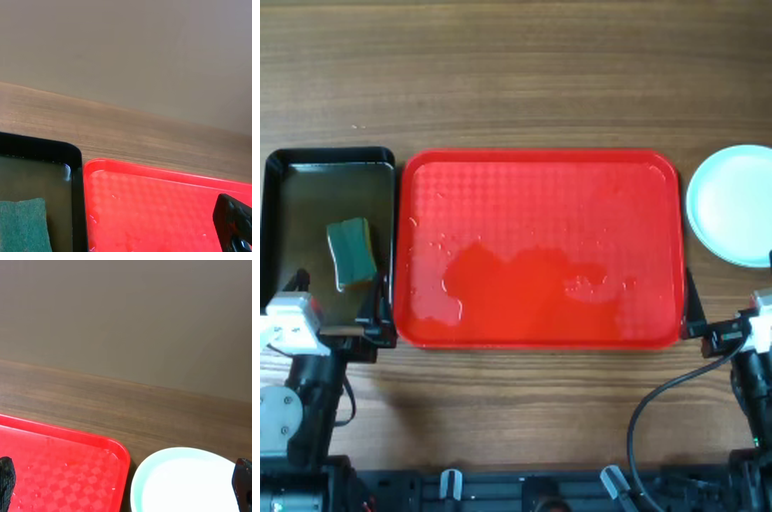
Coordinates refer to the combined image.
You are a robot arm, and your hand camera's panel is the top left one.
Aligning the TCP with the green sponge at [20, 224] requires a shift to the left.
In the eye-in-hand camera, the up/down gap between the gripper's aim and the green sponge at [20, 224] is 11.9 centimeters down.
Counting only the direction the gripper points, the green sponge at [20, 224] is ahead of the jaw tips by 9.2 centimeters.
